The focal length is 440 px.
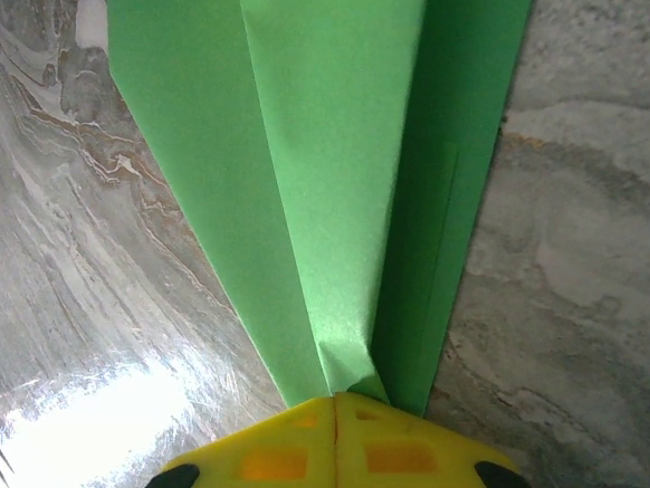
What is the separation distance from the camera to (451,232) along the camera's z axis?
0.230 ft

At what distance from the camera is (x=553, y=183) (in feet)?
0.196

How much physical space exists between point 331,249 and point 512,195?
35mm

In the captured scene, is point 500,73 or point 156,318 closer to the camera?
point 500,73

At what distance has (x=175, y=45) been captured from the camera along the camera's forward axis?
9.9 cm

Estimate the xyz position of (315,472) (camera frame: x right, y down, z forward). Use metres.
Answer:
(-0.001, 0.032, 0.061)

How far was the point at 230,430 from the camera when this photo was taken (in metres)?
0.123

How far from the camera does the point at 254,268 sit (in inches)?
3.97

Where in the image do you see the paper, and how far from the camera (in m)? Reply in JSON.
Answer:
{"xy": [332, 150], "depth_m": 0.080}

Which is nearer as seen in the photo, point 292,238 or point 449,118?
point 449,118

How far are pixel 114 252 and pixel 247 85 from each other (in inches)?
3.12

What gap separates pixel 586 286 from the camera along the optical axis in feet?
0.197

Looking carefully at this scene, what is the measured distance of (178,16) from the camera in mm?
96

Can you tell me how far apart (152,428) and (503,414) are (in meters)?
0.127

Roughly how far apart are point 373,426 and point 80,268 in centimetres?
12.9

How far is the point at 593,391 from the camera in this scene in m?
0.062

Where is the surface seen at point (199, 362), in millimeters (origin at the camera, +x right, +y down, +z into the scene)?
(-36, 34, 124)

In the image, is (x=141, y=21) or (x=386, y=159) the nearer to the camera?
(x=386, y=159)
